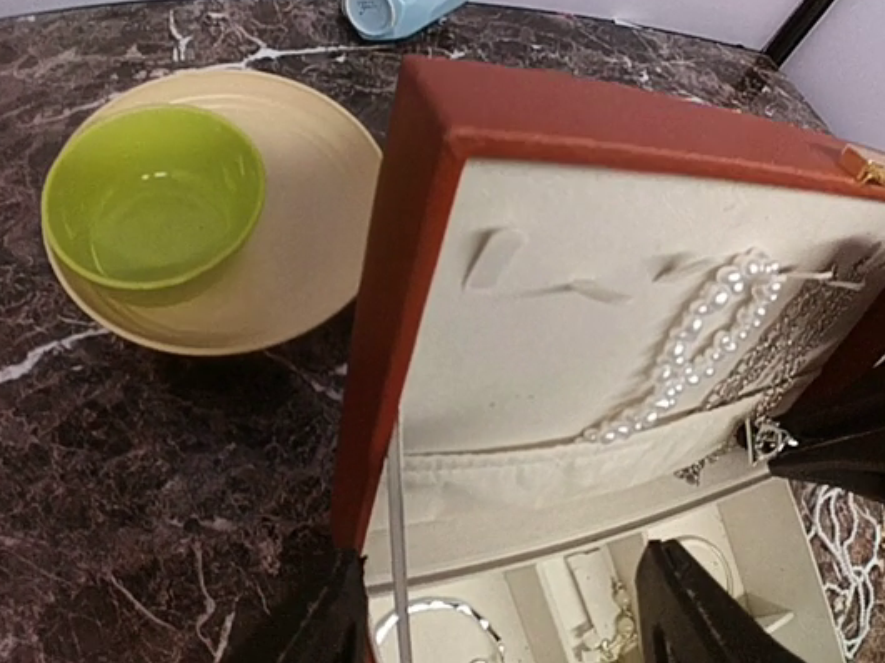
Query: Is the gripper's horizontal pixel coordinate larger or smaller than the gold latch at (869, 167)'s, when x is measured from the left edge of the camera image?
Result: smaller
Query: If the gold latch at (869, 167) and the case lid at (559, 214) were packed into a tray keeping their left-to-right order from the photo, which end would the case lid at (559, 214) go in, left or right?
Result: left
